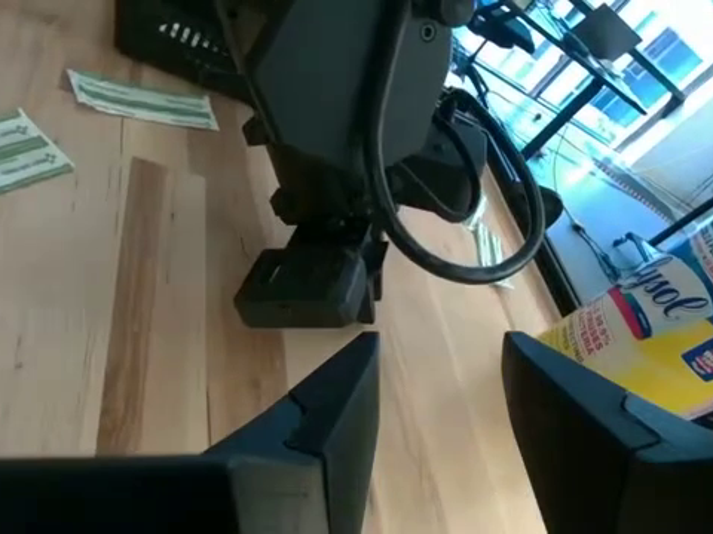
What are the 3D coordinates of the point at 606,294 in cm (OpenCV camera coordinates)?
(18.7, 2.1, 34.1)

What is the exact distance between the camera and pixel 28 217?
24.8 cm

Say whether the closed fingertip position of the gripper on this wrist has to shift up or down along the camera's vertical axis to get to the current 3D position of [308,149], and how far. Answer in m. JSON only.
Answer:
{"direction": "up", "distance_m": 0.057}

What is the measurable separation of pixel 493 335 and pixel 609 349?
0.329ft

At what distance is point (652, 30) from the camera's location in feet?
11.463

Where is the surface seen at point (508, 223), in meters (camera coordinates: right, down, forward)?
(0.178, -0.051, 0.545)

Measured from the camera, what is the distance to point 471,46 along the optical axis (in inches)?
131.69

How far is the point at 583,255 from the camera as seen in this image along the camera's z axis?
2974 mm

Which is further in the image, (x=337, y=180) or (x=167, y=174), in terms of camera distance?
(x=167, y=174)

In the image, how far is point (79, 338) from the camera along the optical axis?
225 mm

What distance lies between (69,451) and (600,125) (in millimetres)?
4637

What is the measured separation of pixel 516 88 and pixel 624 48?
117.6 centimetres

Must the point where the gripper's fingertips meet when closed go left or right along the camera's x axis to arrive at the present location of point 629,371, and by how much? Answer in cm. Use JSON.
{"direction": "right", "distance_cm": 16.2}

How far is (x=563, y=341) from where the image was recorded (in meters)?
0.351

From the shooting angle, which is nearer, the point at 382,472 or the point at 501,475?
the point at 382,472

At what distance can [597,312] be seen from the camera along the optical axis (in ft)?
1.097

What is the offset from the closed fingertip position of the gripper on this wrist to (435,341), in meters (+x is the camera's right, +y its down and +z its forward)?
(0.038, 0.037, 0.246)

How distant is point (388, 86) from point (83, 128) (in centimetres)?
22.4

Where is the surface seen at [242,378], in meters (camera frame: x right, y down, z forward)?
(-0.058, 0.058, 0.255)

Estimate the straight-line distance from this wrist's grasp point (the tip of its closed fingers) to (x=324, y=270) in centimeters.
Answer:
11.6

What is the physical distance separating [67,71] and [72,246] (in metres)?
0.138

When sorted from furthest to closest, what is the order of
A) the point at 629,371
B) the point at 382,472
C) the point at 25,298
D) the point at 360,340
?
the point at 629,371, the point at 382,472, the point at 25,298, the point at 360,340

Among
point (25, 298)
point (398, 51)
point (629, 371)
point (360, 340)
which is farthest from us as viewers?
point (629, 371)

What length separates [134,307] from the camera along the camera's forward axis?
248 mm

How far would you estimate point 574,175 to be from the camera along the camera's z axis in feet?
12.097

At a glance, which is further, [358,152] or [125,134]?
[125,134]

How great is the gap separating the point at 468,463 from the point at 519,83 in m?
3.933
